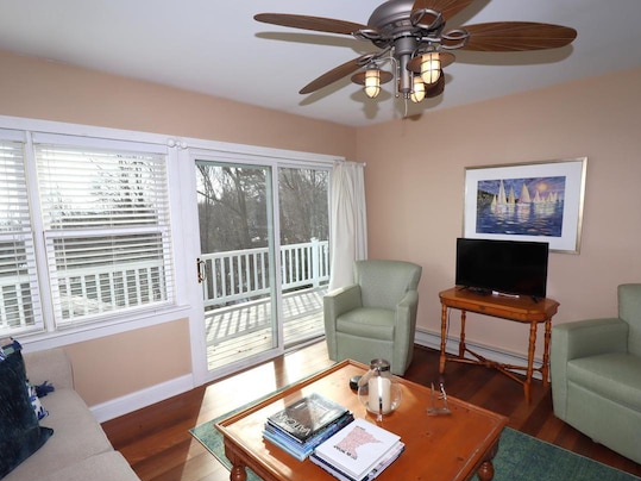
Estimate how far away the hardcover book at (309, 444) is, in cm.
150.5
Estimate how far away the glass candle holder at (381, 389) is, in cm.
171.1
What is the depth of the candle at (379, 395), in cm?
169.2
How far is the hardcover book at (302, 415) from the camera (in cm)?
161.3
